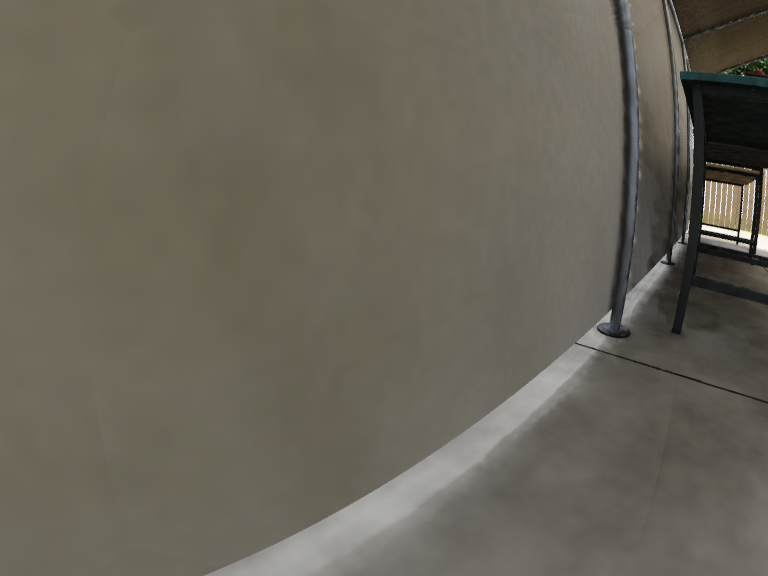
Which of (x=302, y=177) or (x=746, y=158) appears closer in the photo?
(x=302, y=177)

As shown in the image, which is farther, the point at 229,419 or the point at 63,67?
the point at 229,419

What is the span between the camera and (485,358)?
49.8cm

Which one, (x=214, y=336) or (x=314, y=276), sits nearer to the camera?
(x=214, y=336)

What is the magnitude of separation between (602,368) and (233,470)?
2.684 feet

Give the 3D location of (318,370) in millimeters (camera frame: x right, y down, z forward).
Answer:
(-56, 70, 312)

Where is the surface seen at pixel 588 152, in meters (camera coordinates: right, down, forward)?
(0.404, -0.268, 0.636)

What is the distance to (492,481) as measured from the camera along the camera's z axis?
0.479 meters

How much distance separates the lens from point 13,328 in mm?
146

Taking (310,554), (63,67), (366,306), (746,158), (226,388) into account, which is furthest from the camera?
(746,158)

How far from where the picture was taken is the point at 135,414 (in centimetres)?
21.0

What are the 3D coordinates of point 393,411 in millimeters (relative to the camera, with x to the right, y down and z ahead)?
(10, 133, 390)

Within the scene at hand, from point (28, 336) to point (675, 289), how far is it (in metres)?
2.005

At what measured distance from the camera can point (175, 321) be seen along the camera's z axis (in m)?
0.222

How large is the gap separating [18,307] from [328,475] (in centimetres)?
31.0

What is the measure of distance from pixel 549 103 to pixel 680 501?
2.082 ft

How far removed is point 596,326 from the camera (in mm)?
1024

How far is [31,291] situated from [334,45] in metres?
0.274

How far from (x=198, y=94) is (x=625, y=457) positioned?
0.710 metres

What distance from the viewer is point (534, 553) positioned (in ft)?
1.139

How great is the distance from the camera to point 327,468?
343mm

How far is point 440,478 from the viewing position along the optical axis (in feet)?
1.616

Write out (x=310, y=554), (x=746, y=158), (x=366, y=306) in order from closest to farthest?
(x=366, y=306), (x=310, y=554), (x=746, y=158)
